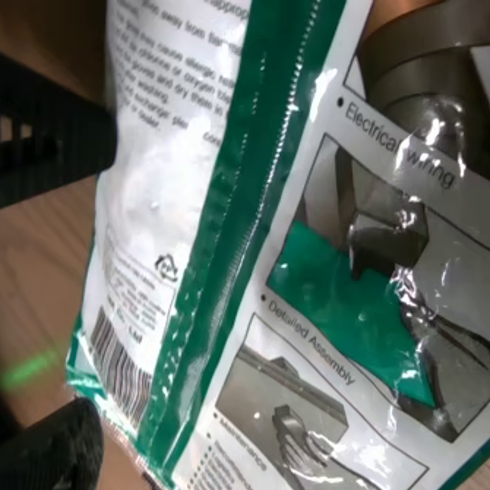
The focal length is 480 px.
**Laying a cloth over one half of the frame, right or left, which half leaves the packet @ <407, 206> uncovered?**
left

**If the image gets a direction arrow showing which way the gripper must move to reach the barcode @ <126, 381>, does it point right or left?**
left

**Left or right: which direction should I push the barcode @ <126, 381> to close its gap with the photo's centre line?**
right

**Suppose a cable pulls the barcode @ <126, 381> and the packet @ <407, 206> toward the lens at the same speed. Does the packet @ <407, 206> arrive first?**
yes

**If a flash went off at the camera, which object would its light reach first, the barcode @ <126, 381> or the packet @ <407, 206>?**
the packet

